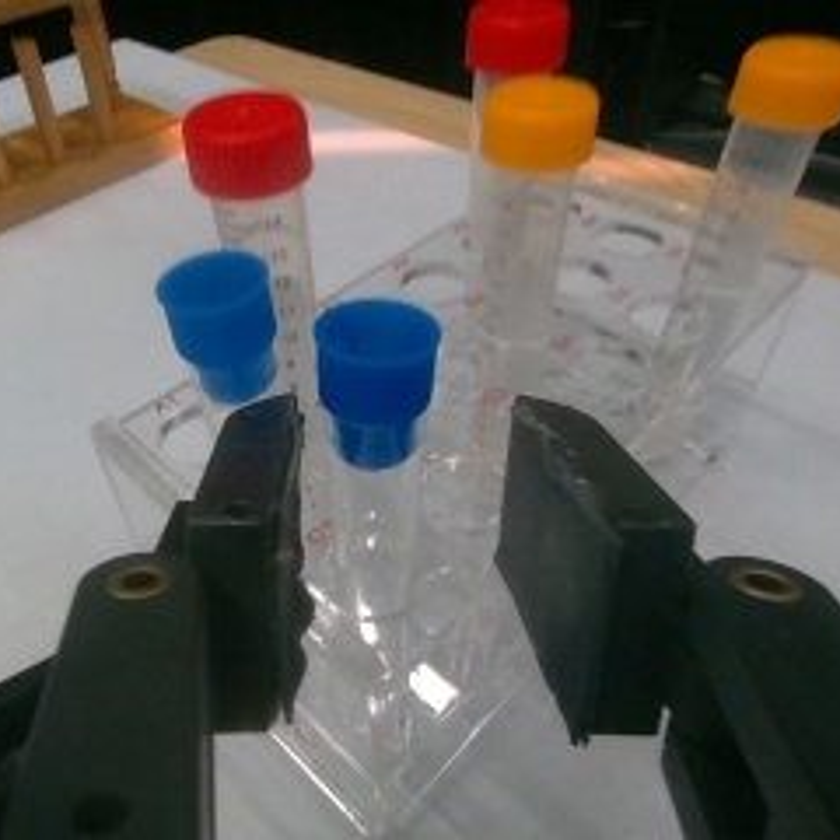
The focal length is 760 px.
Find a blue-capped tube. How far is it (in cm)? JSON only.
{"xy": [376, 397], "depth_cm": 8.2}
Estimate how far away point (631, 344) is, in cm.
16.7
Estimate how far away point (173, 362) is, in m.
0.28
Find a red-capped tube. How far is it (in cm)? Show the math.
Location: (253, 148)
Edge pixels: (183, 145), (309, 145)
Span in pixels = 309 - 183 = 126 px
Physical span ≈ 2.1 cm
Distance from the camera = focal length · physical span / span in pixels = 760 · 2.1 / 126 = 12.7 cm
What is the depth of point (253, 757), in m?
0.17
